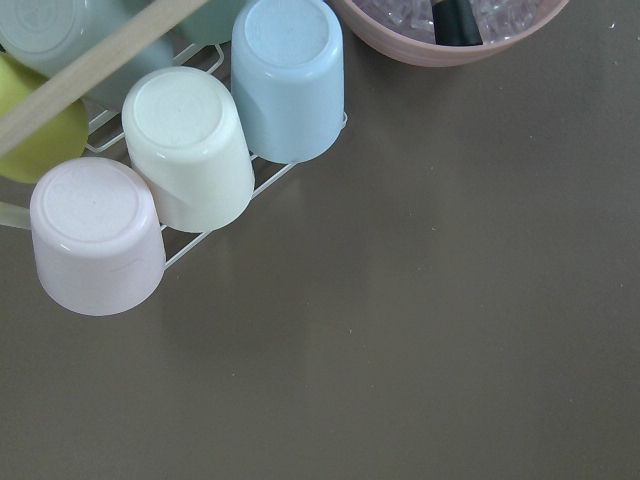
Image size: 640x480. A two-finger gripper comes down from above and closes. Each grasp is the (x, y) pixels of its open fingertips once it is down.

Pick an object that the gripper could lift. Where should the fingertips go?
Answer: [[79, 146], [181, 242]]

